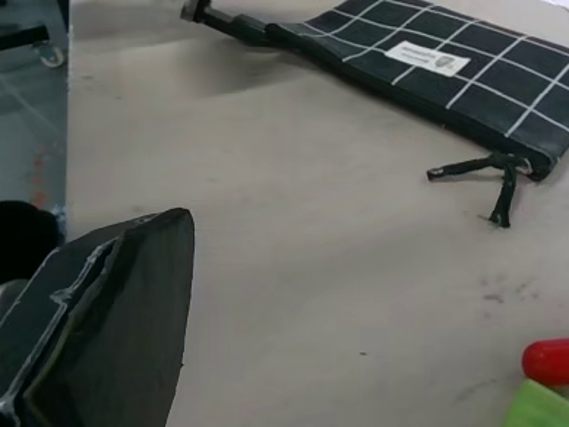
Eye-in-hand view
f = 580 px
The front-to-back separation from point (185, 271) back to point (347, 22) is thirty-two centimetres.
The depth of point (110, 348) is seven centimetres.
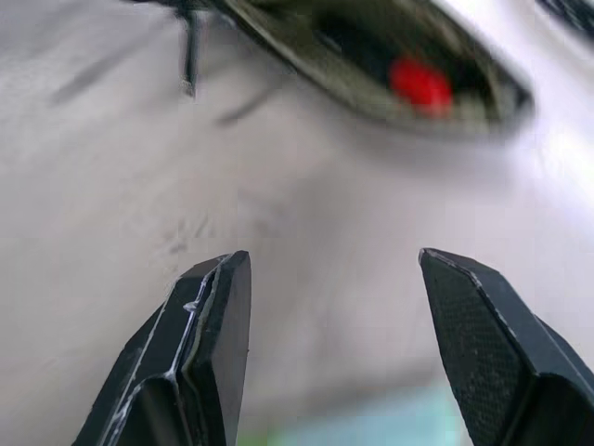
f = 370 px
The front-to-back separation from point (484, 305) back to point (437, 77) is fifteen centimetres.
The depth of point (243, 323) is eight centimetres.
